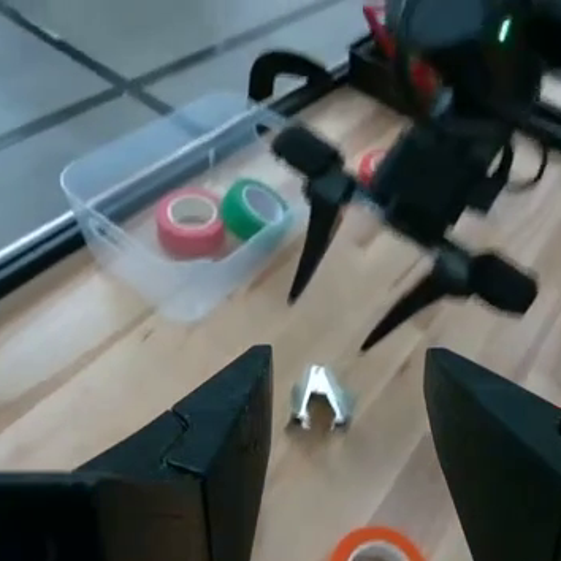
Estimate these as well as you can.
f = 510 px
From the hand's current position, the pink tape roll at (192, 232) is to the left.
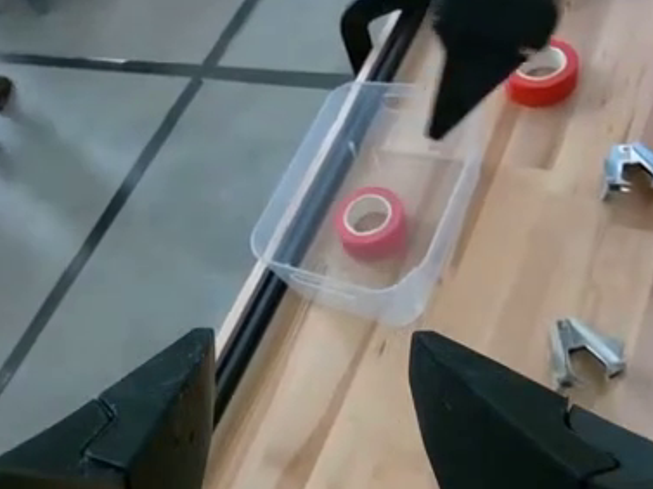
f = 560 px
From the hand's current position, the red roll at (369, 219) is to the right.
